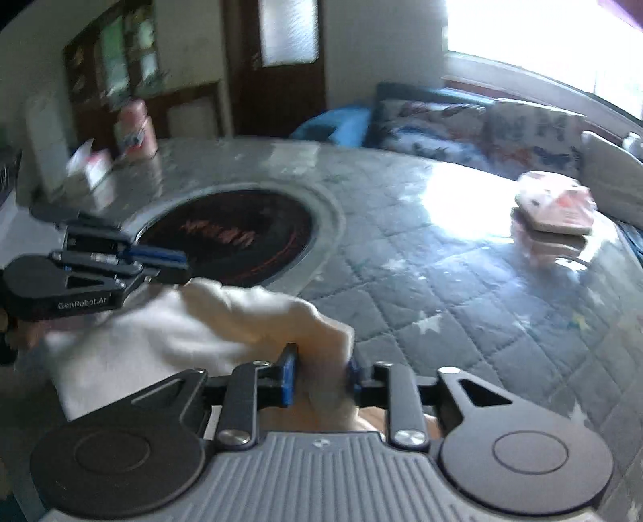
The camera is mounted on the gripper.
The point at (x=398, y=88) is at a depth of 1.54 m.
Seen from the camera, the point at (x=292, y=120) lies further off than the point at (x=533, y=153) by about 0.94 m.
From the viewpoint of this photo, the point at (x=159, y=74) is 1.96 m away.
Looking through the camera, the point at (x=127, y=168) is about 0.58 m away.
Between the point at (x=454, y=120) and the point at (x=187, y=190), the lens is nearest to the point at (x=187, y=190).
